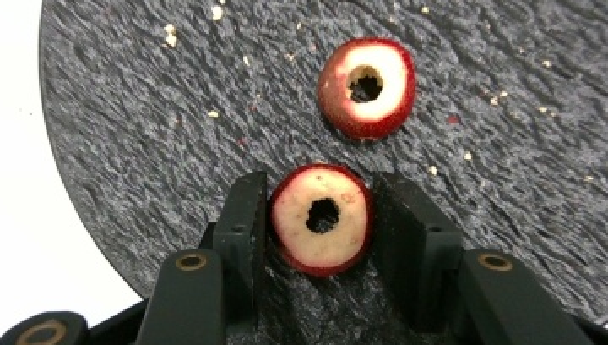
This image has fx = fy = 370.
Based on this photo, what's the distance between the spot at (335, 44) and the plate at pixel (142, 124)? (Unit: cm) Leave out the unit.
7.1
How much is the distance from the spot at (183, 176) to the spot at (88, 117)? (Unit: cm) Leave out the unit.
3.8
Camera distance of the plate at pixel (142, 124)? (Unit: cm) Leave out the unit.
12.5
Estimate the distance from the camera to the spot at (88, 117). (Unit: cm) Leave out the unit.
12.2
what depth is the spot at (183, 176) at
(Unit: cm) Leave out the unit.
12.4
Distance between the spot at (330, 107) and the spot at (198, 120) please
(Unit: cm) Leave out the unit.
4.8
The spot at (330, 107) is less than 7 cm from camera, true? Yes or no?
No.
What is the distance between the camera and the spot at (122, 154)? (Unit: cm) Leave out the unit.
12.3
